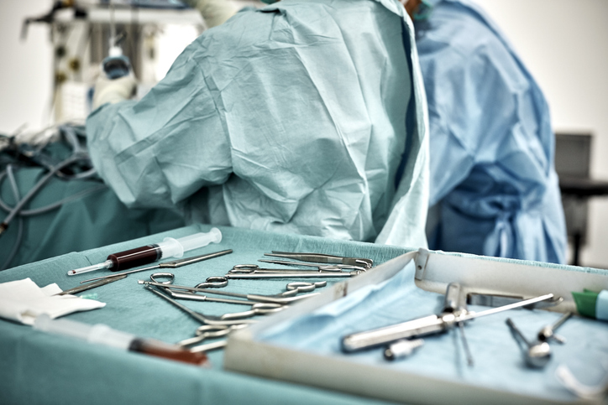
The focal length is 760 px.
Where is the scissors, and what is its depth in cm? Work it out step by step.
Pixel: (238, 295)
Edge pixels: (137, 282), (317, 293)
Span in the image = sqrt((317 - 137)^2 + (293 - 282)^2) = 180 px
Actual span: about 16.0 cm
Depth = focal length * actual span / span in the image = 760 * 16.0 / 180 = 67.6 cm
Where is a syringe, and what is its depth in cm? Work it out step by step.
Pixel: (153, 251)
Edge pixels: (67, 273), (220, 235)
Span in the image = sqrt((220 - 67)^2 + (273 - 235)^2) = 158 px
Actual span: about 17.0 cm
Depth = focal length * actual span / span in the image = 760 * 17.0 / 158 = 81.8 cm
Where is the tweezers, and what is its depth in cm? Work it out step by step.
Pixel: (323, 258)
Edge pixels: (264, 253), (373, 263)
Span in the image = sqrt((373 - 264)^2 + (263 - 253)^2) = 109 px
Actual span: about 11.7 cm
Depth = focal length * actual span / span in the image = 760 * 11.7 / 109 = 81.6 cm
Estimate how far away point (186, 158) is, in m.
0.930
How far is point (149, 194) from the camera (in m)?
0.960
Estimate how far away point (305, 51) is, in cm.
89.9
